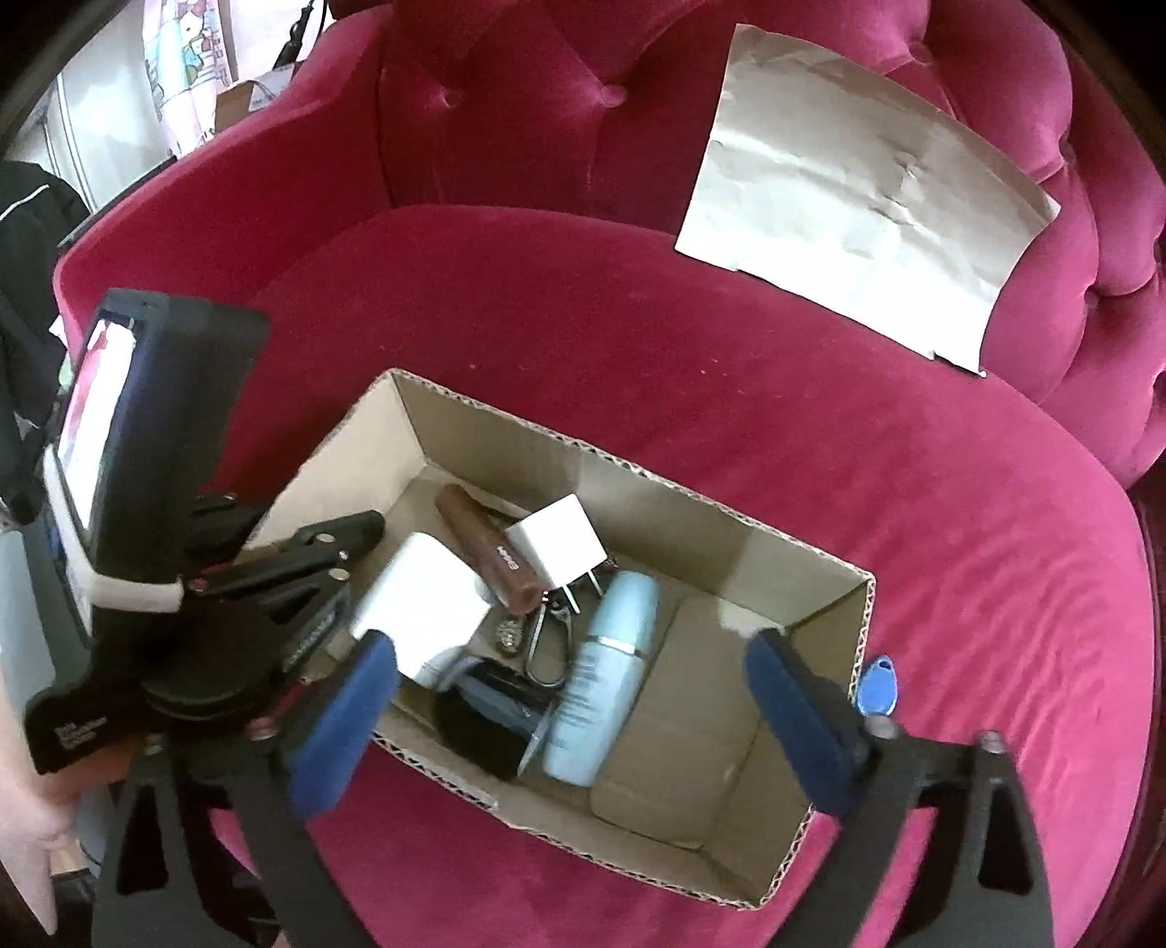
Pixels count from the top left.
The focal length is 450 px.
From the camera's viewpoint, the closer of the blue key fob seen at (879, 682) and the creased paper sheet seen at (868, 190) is the blue key fob.
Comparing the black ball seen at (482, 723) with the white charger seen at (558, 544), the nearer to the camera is the black ball.
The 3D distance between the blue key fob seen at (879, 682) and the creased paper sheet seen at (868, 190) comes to 14.6 inches.
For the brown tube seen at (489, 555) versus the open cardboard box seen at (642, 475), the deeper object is the brown tube.
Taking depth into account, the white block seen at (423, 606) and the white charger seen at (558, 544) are 2.3 inches apart.
